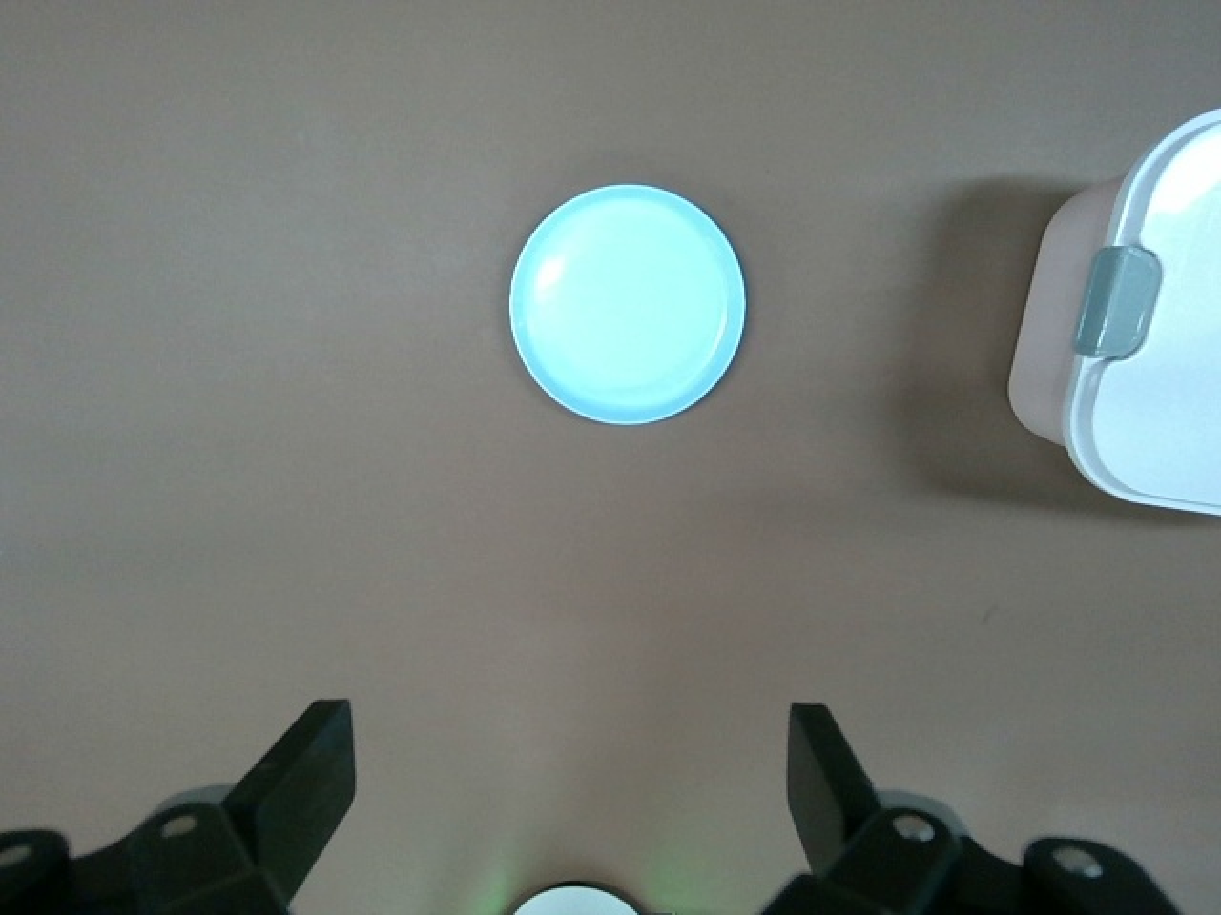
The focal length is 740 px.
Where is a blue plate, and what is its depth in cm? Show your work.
Pixel: (626, 304)
Endpoints: (627, 185), (627, 424)
Size in the image = 424 - 185 = 239 px
Actual size ≈ 18.5 cm
Depth = focal length · actual size / size in the image = 740 · 18.5 / 239 = 57.3 cm
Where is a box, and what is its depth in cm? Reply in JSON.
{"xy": [1145, 325], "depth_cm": 44.1}
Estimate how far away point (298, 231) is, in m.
0.595
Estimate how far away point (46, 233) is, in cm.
60.0
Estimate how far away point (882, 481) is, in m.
0.623
